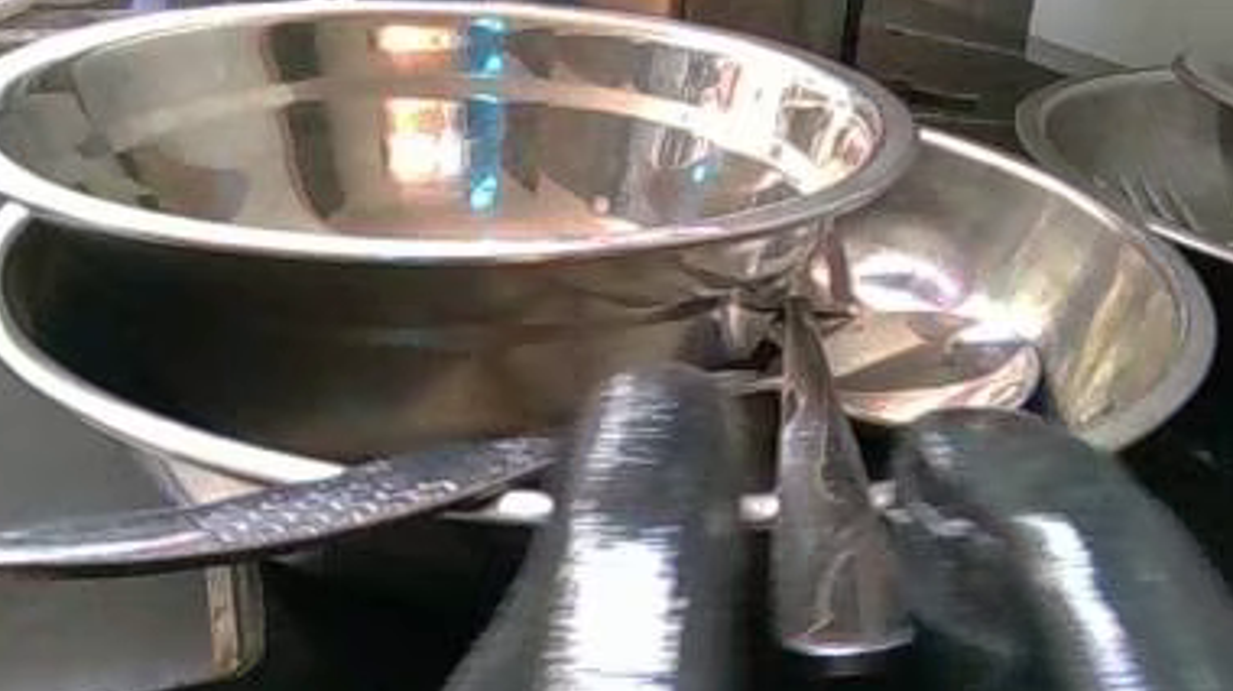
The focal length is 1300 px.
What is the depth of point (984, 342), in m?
0.222
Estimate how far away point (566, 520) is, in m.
0.078
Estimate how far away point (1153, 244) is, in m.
0.213
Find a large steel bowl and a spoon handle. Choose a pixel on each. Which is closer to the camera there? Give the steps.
Large steel bowl: pixel (455, 212), depth ≈ 23.9 cm
Spoon handle: pixel (400, 488), depth ≈ 12.9 cm
Comparison: 12.9 < 23.9
Answer: spoon handle
